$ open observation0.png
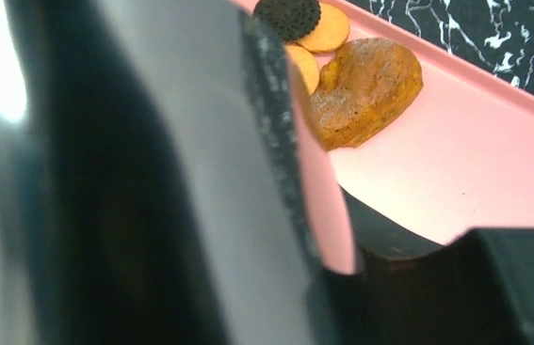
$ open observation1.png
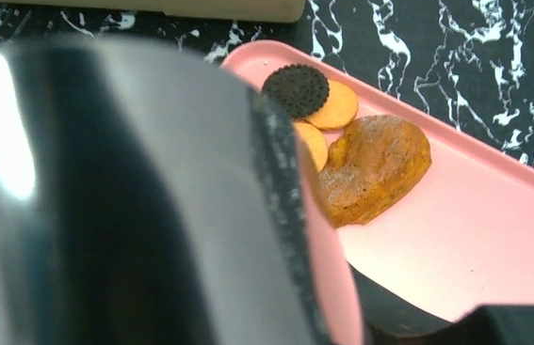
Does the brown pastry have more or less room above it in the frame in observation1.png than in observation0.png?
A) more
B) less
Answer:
A) more
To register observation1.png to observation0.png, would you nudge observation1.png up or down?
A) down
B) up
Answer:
B) up
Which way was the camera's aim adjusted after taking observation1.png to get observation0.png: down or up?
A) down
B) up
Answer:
A) down
